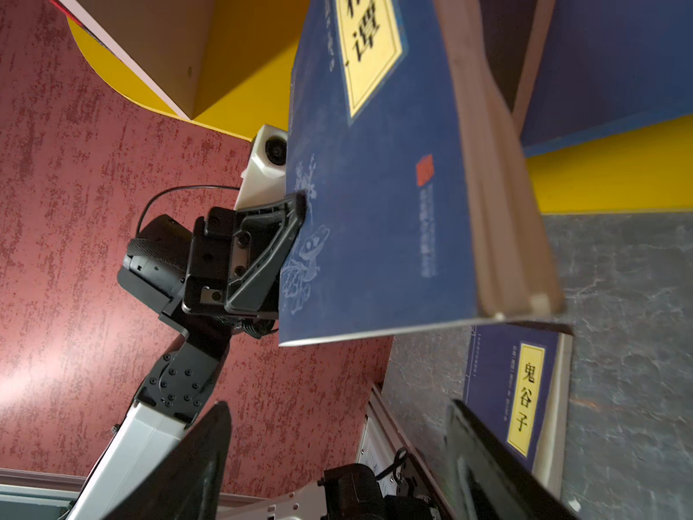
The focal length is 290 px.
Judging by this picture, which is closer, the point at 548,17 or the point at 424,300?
the point at 424,300

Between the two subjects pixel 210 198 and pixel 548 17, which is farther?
pixel 210 198

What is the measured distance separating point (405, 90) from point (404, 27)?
0.022m

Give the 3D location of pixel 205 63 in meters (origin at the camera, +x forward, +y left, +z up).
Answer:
(0.306, 0.154, 0.201)

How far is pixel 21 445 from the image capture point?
1.812 ft

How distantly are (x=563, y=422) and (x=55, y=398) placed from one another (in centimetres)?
83.8

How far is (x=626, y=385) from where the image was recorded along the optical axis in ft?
0.759

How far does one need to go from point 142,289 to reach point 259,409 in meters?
0.486

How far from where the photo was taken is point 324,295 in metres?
0.118

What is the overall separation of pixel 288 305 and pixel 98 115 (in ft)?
2.224

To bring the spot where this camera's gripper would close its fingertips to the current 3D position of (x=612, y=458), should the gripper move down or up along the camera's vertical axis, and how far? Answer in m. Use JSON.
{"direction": "down", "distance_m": 0.091}

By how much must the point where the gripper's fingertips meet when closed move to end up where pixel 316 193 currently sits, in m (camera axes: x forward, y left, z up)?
(0.045, 0.009, 0.079)

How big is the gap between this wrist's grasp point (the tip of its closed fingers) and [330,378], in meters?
0.619

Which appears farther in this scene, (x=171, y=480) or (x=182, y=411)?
(x=182, y=411)

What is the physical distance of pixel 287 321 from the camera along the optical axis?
0.148m

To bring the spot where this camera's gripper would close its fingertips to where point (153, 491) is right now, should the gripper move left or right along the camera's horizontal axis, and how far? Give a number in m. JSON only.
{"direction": "left", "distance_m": 0.035}

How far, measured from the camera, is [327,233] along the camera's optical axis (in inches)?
4.87

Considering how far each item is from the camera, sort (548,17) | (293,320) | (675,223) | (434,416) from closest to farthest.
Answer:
1. (293,320)
2. (548,17)
3. (675,223)
4. (434,416)

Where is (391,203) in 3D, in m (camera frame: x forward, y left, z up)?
(0.086, -0.013, 0.016)

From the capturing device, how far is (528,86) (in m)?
0.182

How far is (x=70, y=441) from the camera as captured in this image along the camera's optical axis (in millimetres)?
572

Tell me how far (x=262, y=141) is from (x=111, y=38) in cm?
10.2

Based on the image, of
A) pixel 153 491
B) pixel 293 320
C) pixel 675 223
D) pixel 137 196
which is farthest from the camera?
pixel 137 196

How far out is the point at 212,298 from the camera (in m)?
0.192

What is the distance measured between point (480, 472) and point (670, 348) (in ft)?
0.762

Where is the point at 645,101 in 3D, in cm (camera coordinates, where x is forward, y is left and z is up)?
(12.1, -12.0, 6.0)

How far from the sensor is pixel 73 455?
0.575 metres
